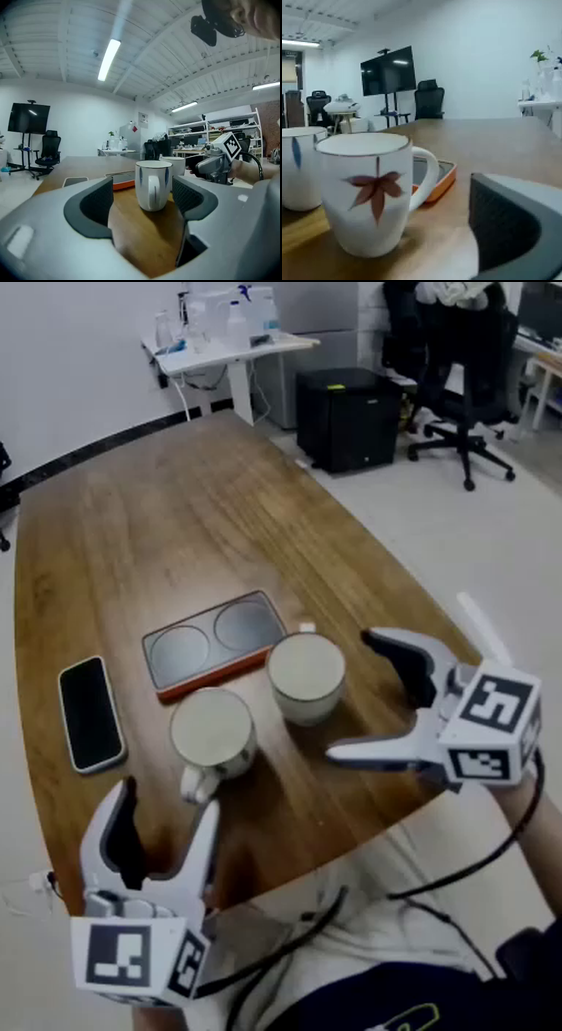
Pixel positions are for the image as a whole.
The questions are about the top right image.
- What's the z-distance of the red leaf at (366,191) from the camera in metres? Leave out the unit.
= 0.10
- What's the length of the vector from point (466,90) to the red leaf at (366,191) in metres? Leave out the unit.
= 2.76
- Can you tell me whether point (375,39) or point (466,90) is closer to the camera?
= point (466,90)
